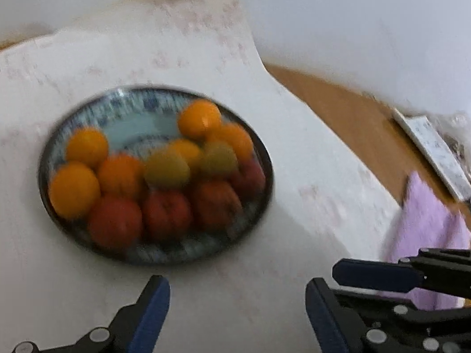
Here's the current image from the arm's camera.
<question>If the orange near (75, 191) and the yellow-green fruit near (166, 169) were both pushed leftward across the camera's view, which of the orange near (75, 191) or the yellow-green fruit near (166, 169) would be in the lead?</question>
<answer>The orange.</answer>
<question>Suppose the yellow-green fruit near (166, 169) gets towed away from the orange near (75, 191). Which side of the yellow-green fruit near (166, 169) is at the front, left or right?</question>
<answer>Right.</answer>
<question>If x were measured leftward from the right edge, which of the round blue-patterned plate near (136, 119) and the image centre would have the higher x, the centre or the object?</question>
<answer>The object.</answer>
